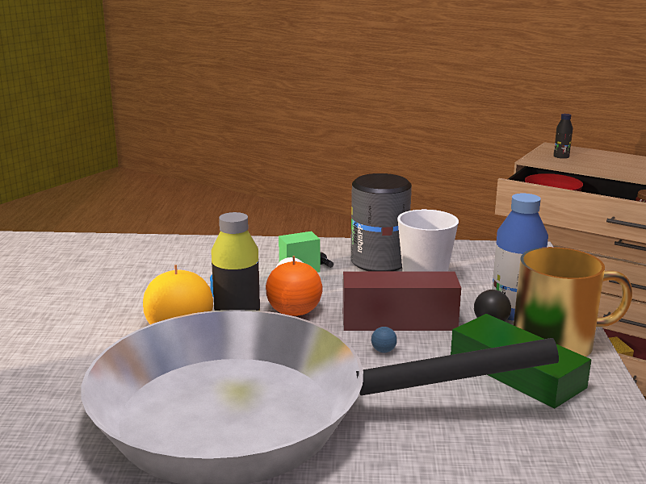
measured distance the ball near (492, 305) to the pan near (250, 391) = 0.28 m
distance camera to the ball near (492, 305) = 0.84 m
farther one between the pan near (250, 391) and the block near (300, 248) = the block
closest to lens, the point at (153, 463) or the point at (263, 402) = the point at (153, 463)
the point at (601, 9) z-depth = 2.88 m
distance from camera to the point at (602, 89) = 2.97 m
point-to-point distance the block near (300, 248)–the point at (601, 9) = 2.34 m
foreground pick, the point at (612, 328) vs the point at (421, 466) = the point at (421, 466)
